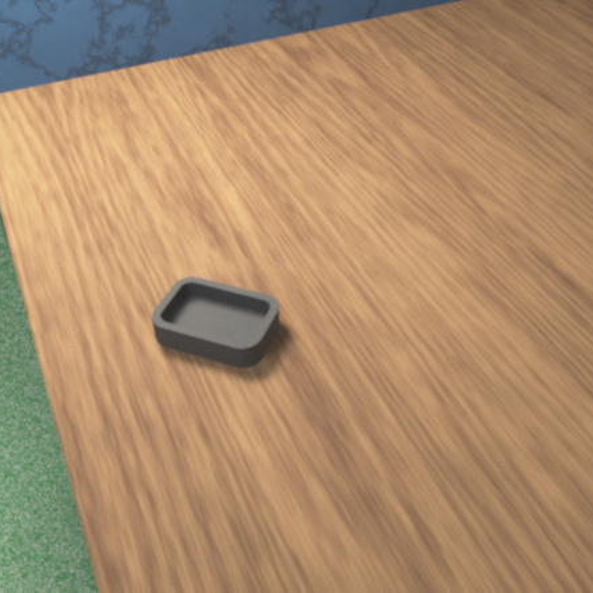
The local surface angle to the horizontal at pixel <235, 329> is 0°.
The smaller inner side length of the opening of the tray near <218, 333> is 60 millimeters.
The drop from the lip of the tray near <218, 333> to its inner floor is 18 millimeters.
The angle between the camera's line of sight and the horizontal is 42°.
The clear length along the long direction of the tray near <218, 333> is 96 millimeters.
